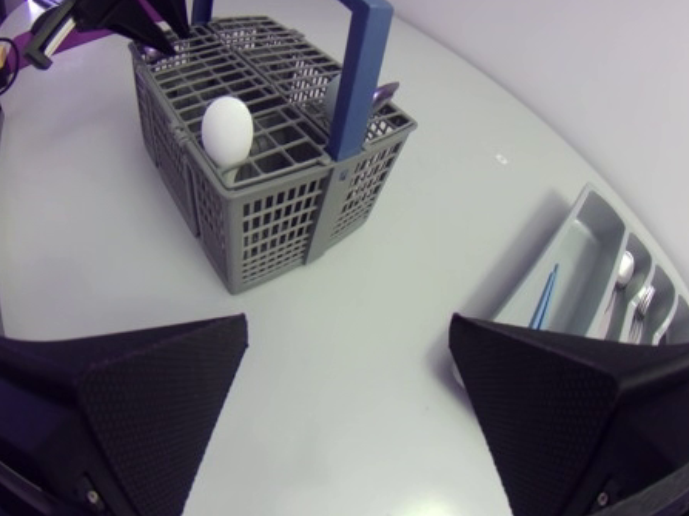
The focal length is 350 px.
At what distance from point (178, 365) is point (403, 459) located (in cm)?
20.9

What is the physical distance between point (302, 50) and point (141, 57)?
0.135 meters

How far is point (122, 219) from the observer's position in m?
0.265

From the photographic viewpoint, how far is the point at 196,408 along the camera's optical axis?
0.074 m

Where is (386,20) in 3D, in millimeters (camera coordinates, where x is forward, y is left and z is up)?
(131, -18, 106)

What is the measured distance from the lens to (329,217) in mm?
243

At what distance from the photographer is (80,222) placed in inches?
9.87

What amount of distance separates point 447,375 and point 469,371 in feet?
0.609

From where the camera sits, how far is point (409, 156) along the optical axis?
0.404 m

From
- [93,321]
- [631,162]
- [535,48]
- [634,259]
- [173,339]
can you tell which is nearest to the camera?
[173,339]

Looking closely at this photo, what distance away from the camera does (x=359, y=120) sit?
175 millimetres

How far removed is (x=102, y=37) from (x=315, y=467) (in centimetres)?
70.8

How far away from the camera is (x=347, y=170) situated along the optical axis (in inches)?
8.11

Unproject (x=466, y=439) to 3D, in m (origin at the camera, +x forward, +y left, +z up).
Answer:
(0.235, -0.093, -0.143)

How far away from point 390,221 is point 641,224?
0.567 meters

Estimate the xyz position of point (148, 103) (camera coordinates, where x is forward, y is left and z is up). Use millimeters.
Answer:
(224, 155, 117)

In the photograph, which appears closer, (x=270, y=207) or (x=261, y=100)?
(x=270, y=207)

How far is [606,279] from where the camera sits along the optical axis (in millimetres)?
309

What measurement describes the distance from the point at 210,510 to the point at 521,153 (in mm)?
586

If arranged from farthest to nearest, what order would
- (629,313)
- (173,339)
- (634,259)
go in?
1. (634,259)
2. (629,313)
3. (173,339)

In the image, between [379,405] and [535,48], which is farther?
[535,48]

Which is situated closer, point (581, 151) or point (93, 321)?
point (93, 321)

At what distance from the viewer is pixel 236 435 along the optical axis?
0.669 ft
